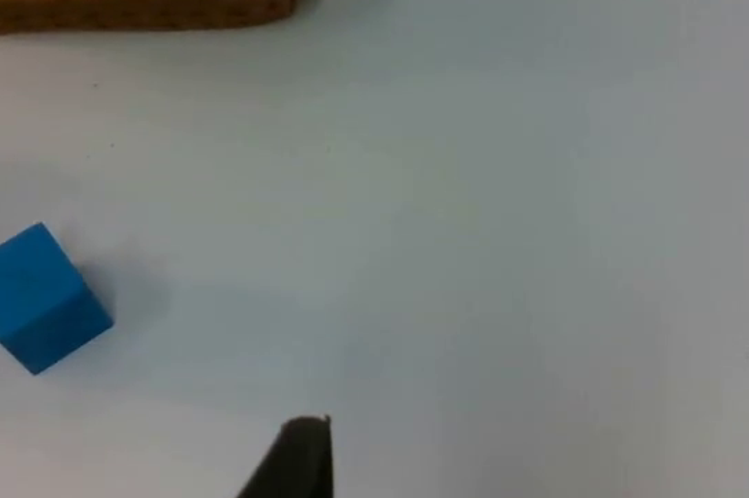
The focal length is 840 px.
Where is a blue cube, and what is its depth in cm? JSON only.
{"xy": [35, 296], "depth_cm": 42.3}
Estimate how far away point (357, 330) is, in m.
0.461
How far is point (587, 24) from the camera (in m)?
0.566
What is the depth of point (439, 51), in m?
0.558
